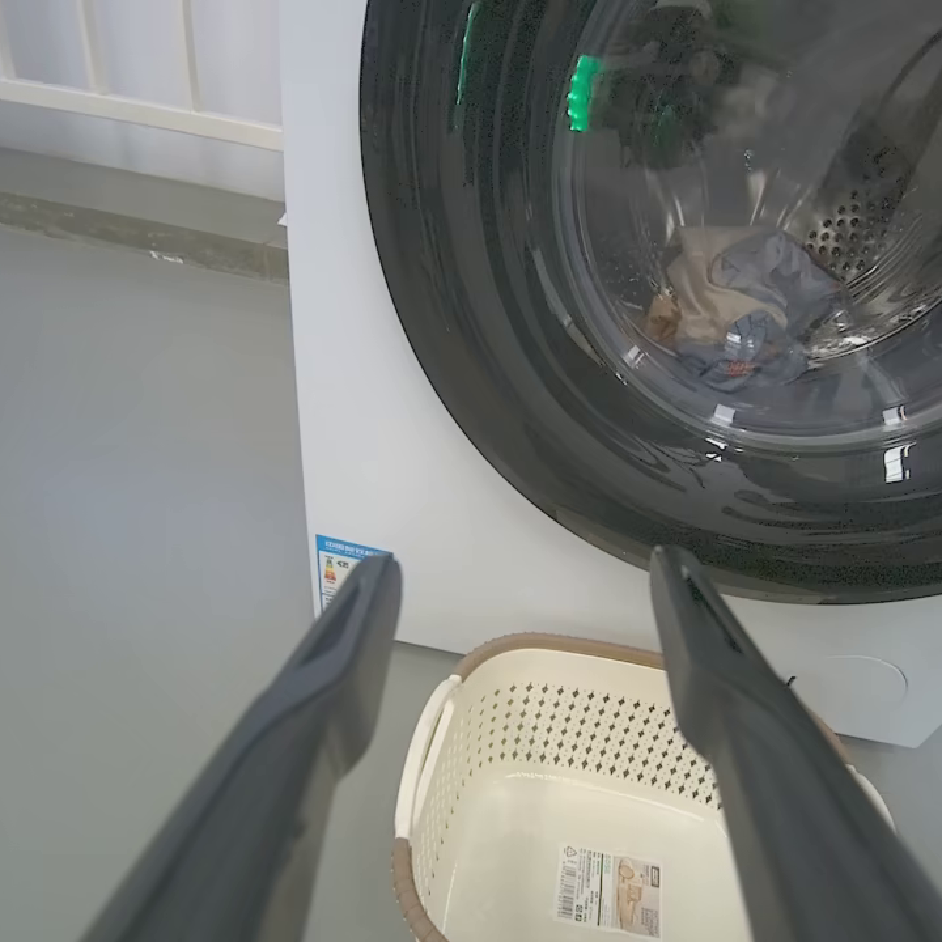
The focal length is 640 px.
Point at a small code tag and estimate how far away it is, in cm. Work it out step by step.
Position in the image: (606, 885)
Edge pixels: (559, 881), (659, 901)
Size in pixels = √((659 - 559)² + (901 - 881)²) = 102 px
Physical size ≈ 7.2 cm
Distance from the camera = focal length · physical size / size in pixels = 640 · 7.2 / 102 = 45.2 cm
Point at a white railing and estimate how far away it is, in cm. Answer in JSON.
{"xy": [94, 100], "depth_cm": 98.2}
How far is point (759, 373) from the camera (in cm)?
43.5
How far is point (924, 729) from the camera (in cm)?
54.5
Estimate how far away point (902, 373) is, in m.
0.393
